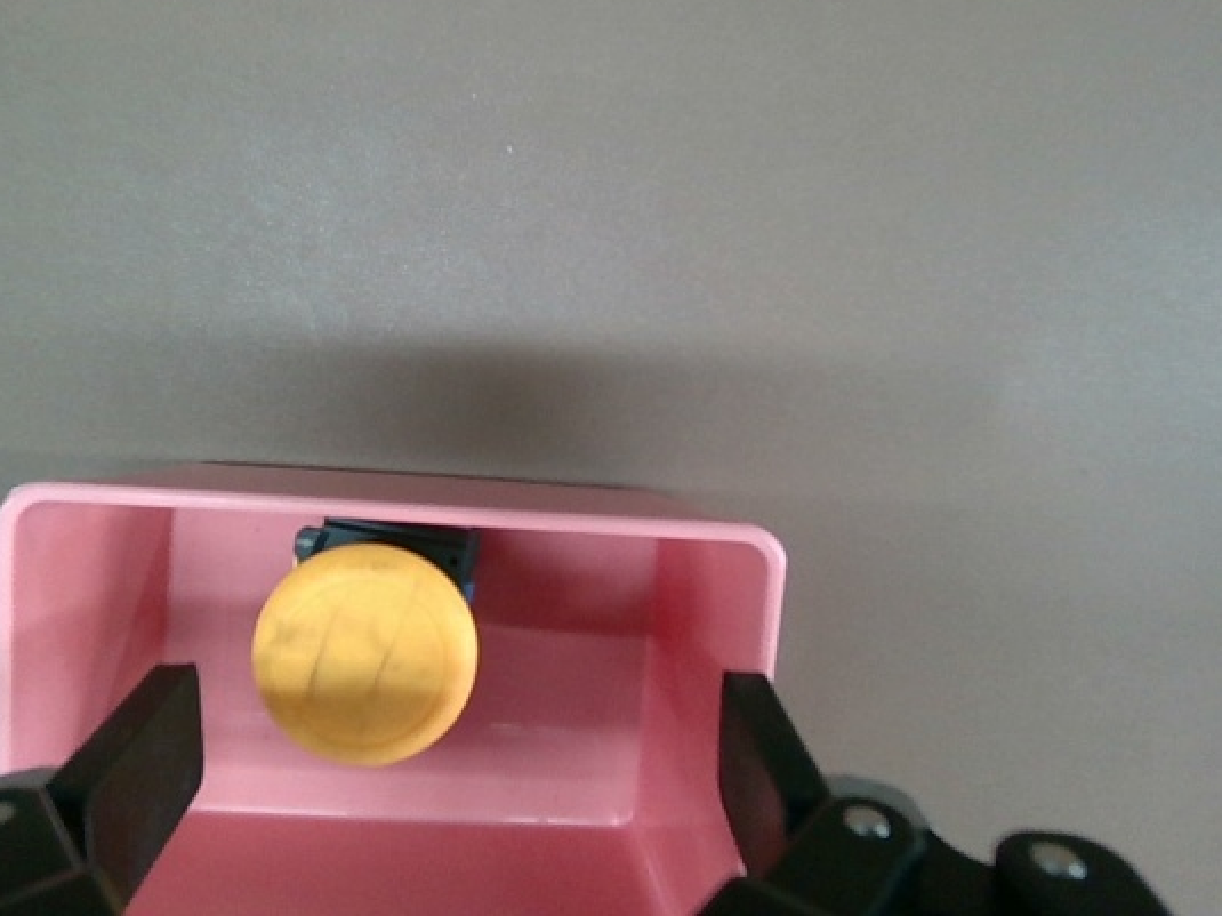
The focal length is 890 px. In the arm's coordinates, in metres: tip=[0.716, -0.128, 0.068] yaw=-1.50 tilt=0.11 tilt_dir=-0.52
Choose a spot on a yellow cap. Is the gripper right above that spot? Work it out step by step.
Yellow cap: at (366, 647)
Spot straight below the gripper: (468, 693)
Gap right in the picture ~ -0.017 m
Gap up in the picture ~ 0.013 m
Picture right, in the arm's axes = (cos(yaw), sin(yaw)) = (cos(-1.50), sin(-1.50)) = (0.071, -0.997)
Picture up, in the arm's axes = (-sin(yaw), cos(yaw)) = (0.997, 0.071)
Move = gap right * picture right + gap up * picture up = -0.017 * (0.071, -0.997) + 0.013 * (0.997, 0.071) = (0.012, 0.018) m
Goal = tip + move = (0.716, -0.128) + (0.012, 0.018) = (0.728, -0.110) m
Length of the move = sqrt(0.012**2 + 0.018**2) = 0.022 m
Lined up (within 0.02 m)? 0.022 >= 0.02, so no
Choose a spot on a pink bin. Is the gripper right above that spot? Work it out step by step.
Pink bin: at (569, 791)
Spot straight below the gripper: (468, 693)
Gap right in the picture ~ 0.027 m
Gap up in the picture ~ -0.057 m
Picture right, in the arm's axes = (cos(yaw), sin(yaw)) = (cos(-1.50), sin(-1.50)) = (0.071, -0.997)
Picture up, in the arm's axes = (-sin(yaw), cos(yaw)) = (0.997, 0.071)
Move = gap right * picture right + gap up * picture up = 0.027 * (0.071, -0.997) + (-0.057) * (0.997, 0.071) = (-0.055, -0.031) m
Goal = tip + move = (0.716, -0.128) + (-0.055, -0.031) = (0.661, -0.159) m
Length of the move = sqrt((-0.055)**2 + (-0.031)**2) = 0.063 m
Lined up (within 0.02 m)? 0.063 >= 0.02, so no
